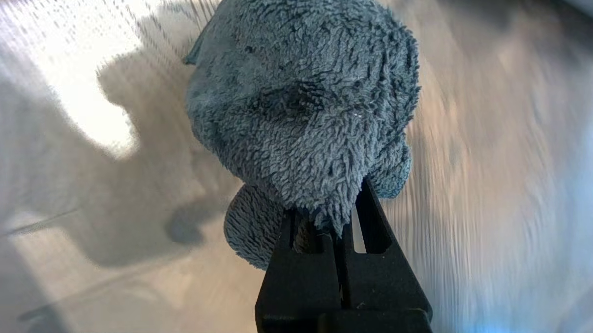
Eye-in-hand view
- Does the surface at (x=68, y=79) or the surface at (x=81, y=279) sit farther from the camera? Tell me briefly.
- I'd go with the surface at (x=81, y=279).
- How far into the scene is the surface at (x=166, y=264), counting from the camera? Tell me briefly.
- Approximately 11.8 in.
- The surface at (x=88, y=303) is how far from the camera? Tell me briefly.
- Estimated at 10.9 in.
